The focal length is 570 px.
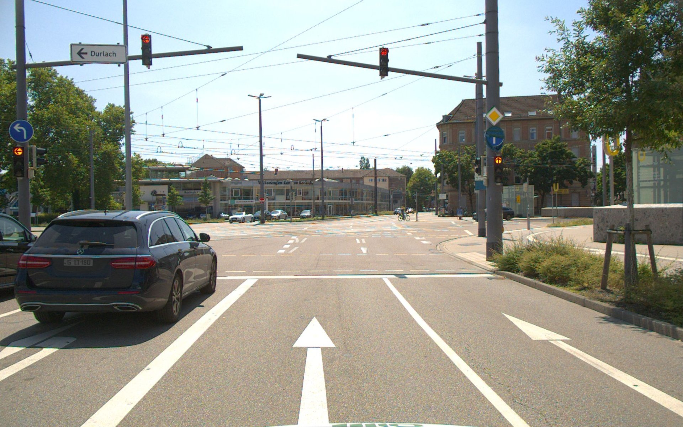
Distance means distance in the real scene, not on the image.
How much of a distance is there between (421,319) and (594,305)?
10.3ft

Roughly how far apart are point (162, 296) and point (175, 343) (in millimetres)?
784

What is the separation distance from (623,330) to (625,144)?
3862 millimetres

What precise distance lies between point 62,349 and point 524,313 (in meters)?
6.49

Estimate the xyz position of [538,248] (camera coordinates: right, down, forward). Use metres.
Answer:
(4.89, 0.94, 14.68)

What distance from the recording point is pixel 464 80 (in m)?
18.0

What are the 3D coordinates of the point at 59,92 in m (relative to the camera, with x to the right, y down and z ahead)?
(-37.06, -14.46, 74.05)

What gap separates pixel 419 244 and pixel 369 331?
1929cm

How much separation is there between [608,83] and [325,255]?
40.6 ft

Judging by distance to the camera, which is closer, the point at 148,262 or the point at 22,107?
the point at 148,262

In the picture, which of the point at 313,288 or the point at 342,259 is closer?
the point at 313,288

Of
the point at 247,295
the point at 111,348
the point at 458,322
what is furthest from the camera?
the point at 247,295

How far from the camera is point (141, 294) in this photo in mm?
6886

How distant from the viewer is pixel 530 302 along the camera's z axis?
998 centimetres

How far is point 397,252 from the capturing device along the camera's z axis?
2267 cm

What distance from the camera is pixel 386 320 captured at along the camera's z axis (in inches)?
325

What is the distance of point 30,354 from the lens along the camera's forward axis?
623 centimetres

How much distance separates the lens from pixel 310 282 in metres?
12.7

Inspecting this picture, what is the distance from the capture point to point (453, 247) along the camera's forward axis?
24.7 meters

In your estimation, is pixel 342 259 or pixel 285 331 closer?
pixel 285 331

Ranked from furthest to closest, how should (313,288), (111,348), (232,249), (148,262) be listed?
(232,249) → (313,288) → (148,262) → (111,348)

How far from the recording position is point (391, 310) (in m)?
9.14

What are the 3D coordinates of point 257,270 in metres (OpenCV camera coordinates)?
(-2.33, 1.51, 14.93)
